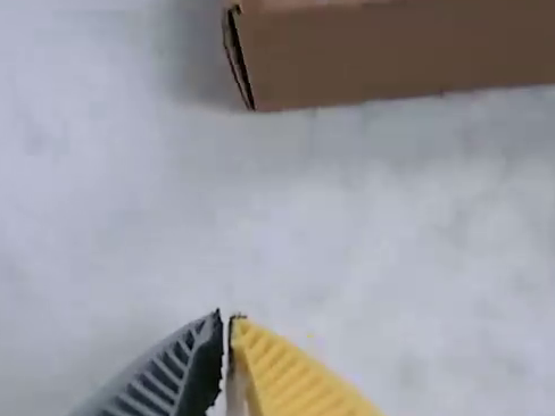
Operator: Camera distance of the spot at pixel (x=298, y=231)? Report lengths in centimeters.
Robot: 17.9 centimeters.
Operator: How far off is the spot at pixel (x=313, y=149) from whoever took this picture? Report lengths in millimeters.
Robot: 193 millimeters.
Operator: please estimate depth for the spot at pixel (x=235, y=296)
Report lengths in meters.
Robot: 0.170 meters.
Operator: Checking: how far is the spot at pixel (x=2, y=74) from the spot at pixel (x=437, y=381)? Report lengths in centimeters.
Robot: 21.5 centimeters.
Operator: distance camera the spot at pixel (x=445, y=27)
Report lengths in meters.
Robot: 0.165 meters.
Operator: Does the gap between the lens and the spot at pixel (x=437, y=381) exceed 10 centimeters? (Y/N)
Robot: Y.
